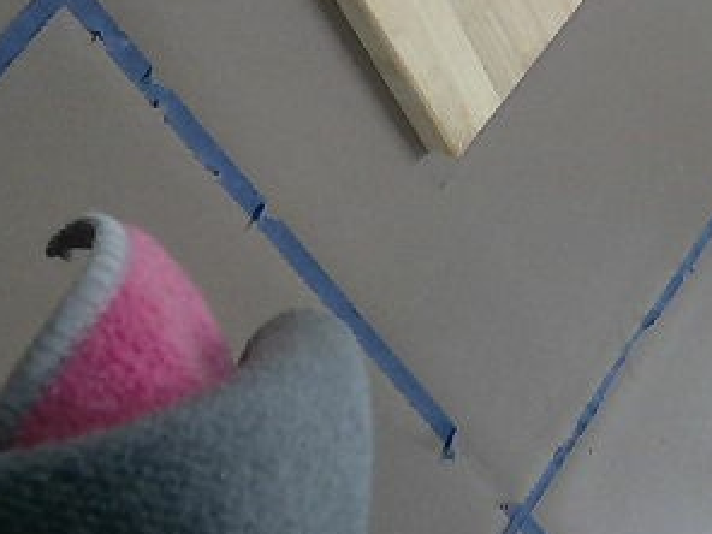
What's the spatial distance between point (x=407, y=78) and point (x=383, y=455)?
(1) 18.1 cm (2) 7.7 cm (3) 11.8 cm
(1)
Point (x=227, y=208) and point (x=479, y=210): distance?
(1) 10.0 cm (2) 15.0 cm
(2)
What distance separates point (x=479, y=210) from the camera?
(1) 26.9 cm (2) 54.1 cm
(2)
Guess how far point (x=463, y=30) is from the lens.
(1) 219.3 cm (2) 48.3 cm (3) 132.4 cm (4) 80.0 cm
(2)
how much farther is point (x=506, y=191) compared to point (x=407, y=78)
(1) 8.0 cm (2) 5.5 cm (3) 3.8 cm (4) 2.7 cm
(1)
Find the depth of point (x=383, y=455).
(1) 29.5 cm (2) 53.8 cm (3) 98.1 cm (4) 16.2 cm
(2)
